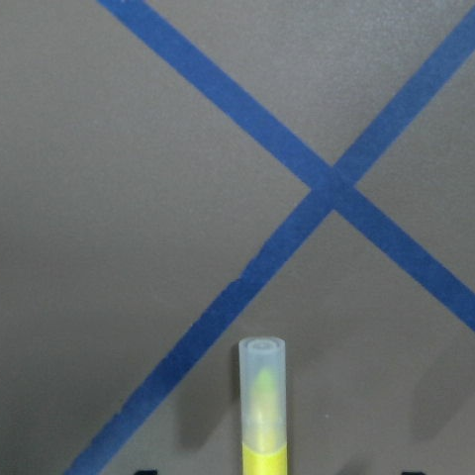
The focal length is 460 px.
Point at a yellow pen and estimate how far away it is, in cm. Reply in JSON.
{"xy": [261, 355], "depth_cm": 15.2}
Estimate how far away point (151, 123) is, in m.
0.15
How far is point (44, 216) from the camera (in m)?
0.16
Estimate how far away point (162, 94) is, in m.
0.15
